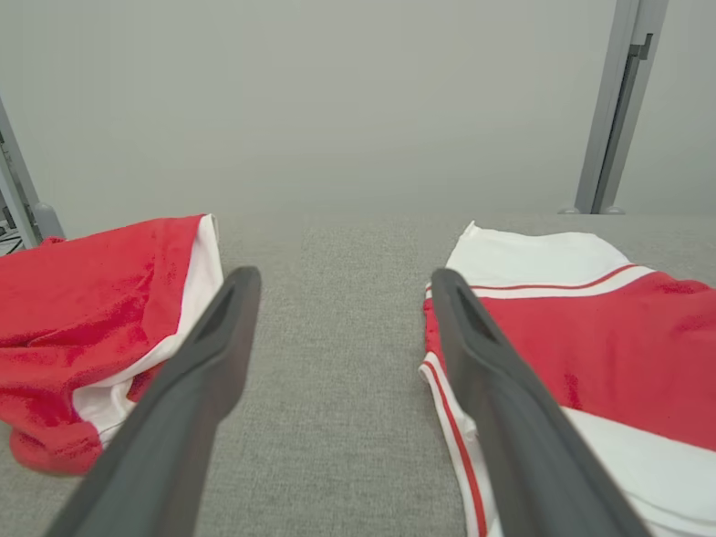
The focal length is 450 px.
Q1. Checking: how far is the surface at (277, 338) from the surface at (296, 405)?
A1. Just about 5.6 cm.

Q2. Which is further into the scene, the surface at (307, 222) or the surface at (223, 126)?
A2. The farther one is the surface at (223, 126).

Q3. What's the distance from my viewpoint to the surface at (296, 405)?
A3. Looks like 24.1 cm.

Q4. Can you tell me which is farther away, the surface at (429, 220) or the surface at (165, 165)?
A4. The more distant is the surface at (165, 165).

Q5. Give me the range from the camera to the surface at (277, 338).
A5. About 28.6 cm.

